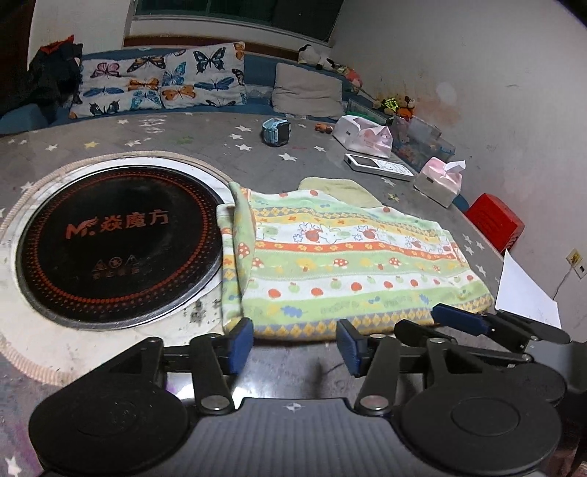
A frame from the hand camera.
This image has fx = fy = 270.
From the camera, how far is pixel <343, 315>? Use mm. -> 206mm.
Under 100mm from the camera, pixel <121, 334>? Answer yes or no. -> No.
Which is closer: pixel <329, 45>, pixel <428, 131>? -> Pixel <428, 131>.
